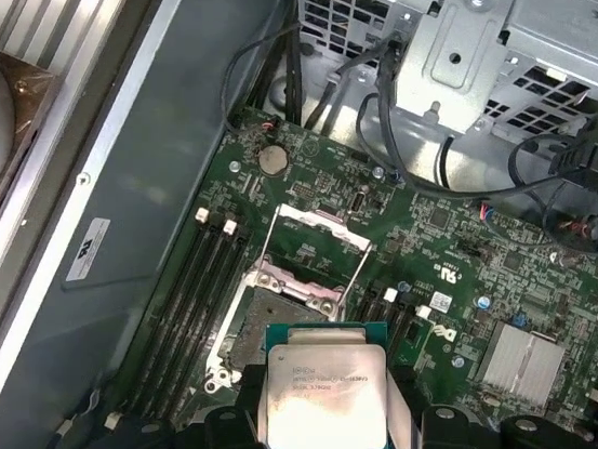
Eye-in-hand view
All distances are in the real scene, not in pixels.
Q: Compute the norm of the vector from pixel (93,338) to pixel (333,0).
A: The distance is about 0.240 m.
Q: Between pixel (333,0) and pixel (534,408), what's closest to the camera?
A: The nearer one is pixel (333,0).
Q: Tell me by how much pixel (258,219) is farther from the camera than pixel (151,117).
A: Roughly 0.110 m farther from the camera.
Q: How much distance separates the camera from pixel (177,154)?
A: The depth is 0.246 m.
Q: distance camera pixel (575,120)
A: About 0.263 m from the camera.
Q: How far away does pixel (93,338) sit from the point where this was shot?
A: Looks like 0.245 m.
